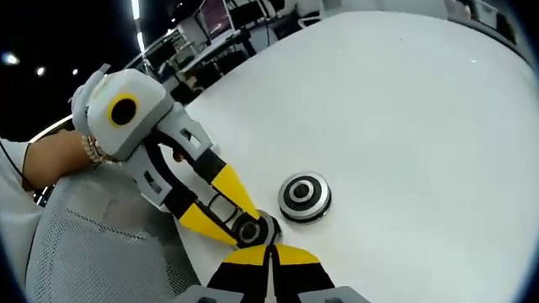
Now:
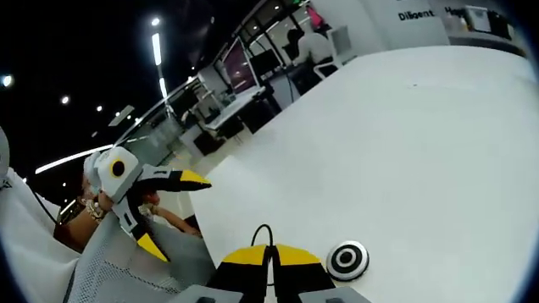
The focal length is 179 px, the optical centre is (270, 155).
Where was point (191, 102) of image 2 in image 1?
[169, 54]
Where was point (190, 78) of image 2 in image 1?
[169, 30]
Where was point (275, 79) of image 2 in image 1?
[256, 30]
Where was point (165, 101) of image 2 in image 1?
[143, 56]
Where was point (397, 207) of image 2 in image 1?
[369, 143]
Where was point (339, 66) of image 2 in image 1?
[325, 18]
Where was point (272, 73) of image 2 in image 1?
[254, 23]
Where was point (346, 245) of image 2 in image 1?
[302, 176]
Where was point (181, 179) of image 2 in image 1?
moved
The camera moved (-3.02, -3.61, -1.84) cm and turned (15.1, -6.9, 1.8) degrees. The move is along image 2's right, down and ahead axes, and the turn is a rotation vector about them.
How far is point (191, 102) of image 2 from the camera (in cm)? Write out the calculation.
Match in image 1: (169, 54)
Lens distortion: too large to triangulate
Estimated depth ≈ 320.7 cm
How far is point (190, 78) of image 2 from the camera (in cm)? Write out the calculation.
Match in image 1: (169, 30)
Lens distortion: too large to triangulate
Estimated depth ≈ 480.5 cm
